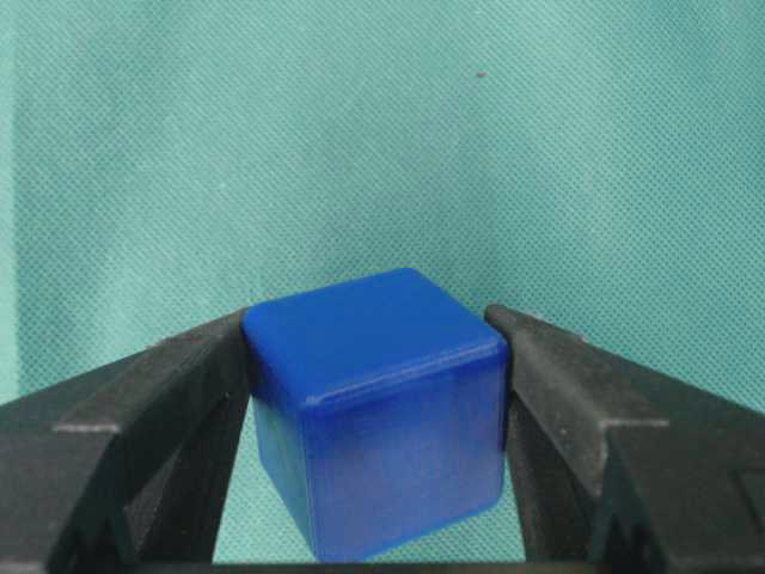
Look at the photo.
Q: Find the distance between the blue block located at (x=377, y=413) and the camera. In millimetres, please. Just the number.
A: 122
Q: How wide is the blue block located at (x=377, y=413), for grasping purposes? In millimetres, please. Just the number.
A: 47
